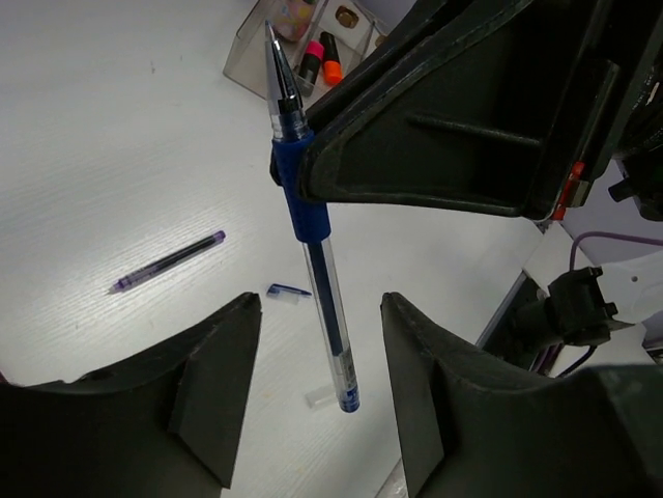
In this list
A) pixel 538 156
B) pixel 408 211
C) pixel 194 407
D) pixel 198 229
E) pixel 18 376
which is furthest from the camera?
pixel 408 211

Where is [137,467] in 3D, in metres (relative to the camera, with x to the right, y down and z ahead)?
(-0.032, 0.035, 0.066)

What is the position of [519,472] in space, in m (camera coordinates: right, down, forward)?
(0.024, 0.028, 0.051)

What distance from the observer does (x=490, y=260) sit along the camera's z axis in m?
0.63

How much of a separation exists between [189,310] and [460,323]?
0.35 metres

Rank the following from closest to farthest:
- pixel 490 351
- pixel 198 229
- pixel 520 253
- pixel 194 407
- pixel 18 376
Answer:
pixel 194 407
pixel 18 376
pixel 198 229
pixel 490 351
pixel 520 253

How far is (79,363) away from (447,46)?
338mm

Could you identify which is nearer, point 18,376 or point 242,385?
point 242,385

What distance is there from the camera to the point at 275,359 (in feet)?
1.28

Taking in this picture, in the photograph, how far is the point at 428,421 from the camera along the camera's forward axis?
86 mm

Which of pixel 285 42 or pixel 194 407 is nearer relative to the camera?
pixel 194 407

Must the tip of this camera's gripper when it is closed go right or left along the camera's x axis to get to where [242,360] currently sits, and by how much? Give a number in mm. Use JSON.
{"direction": "left", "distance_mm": 24}

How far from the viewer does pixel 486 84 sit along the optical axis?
0.12 metres

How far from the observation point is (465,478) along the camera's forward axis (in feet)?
0.22

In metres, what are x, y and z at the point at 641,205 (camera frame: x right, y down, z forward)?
(0.164, -0.026, 0.214)

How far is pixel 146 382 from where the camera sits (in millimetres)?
68

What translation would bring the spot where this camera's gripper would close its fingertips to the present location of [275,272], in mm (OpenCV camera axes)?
(-57, 2, 281)

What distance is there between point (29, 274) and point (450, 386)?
1.193 ft

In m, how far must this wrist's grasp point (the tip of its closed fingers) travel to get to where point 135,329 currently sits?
0.26

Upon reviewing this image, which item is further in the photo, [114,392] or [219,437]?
[219,437]

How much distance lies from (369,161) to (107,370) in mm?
77

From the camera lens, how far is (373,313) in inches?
18.61

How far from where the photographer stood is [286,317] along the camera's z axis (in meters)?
0.41

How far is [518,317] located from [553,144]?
494 mm

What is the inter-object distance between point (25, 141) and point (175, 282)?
0.18 metres

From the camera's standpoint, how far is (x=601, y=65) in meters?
0.11

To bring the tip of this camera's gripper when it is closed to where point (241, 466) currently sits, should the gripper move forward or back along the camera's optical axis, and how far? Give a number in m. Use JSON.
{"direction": "forward", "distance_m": 0.188}
